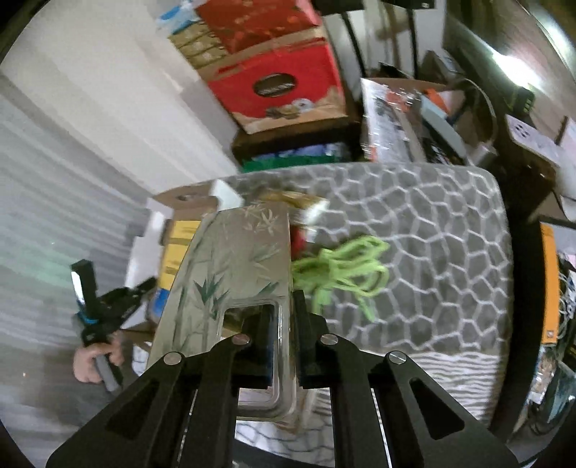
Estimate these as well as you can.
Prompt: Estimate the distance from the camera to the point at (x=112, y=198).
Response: That's 42.5 cm.

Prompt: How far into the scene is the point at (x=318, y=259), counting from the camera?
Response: Around 23.5 cm.

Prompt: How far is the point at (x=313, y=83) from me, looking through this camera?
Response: Roughly 47.0 cm from the viewpoint.

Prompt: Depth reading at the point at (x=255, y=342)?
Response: Its depth is about 8.1 cm.

